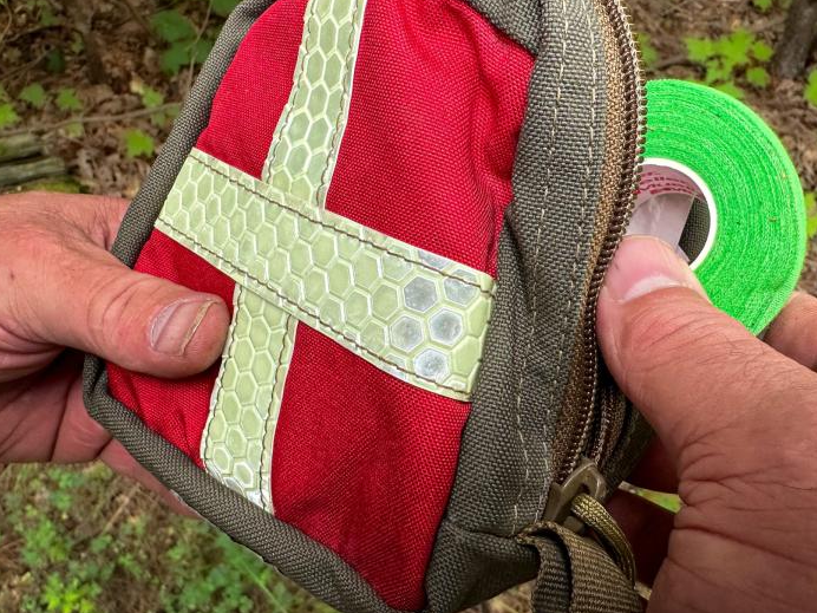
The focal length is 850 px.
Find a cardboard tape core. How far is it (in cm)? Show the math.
Location: (675, 209)
Endpoints: (646, 158), (704, 258)
Size in the image = sqrt((704 - 646)**2 + (258 - 158)**2) = 116 px
Physical size ~ 3.0 cm
Depth = focal length * physical size / size in the image = 850 * 3.0 / 116 = 22.0 cm
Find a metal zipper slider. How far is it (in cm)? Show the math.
Location: (570, 493)
Endpoints: (551, 520), (597, 467)
Size in the image = sqrt((597 - 551)**2 + (520 - 467)**2) = 70 px
Physical size ~ 1.4 cm
Depth = focal length * physical size / size in the image = 850 * 1.4 / 70 = 17.0 cm
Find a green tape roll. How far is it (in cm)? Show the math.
Location: (736, 196)
Endpoints: (677, 80), (778, 310)
Size in the image = sqrt((778 - 677)**2 + (310 - 80)**2) = 251 px
Physical size ~ 6.0 cm
Depth = focal length * physical size / size in the image = 850 * 6.0 / 251 = 20.3 cm
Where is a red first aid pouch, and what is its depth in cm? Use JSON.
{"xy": [404, 274], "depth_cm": 16.2}
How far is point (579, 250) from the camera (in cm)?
15.4
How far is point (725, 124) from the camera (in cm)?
20.6
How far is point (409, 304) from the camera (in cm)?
16.1
